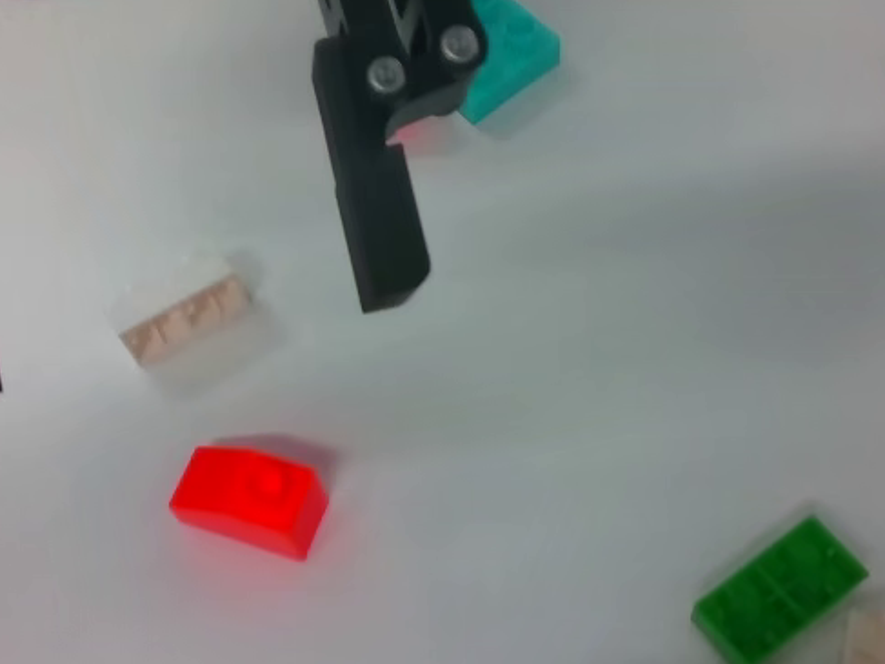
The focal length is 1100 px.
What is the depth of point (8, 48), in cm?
32.7
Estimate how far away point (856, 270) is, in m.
0.26
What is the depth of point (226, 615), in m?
0.24
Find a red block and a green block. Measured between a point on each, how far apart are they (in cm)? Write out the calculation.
Red block: pixel (251, 497), depth ≈ 23.6 cm
Green block: pixel (776, 597), depth ≈ 22.2 cm
Difference in the image plane ≈ 10.9 cm
Depth difference = 23.6 − 22.2 = 1.4 cm
Total distance = √(difference in the image plane² + depth difference²) = √(10.9² + 1.4²) = 11.0 cm
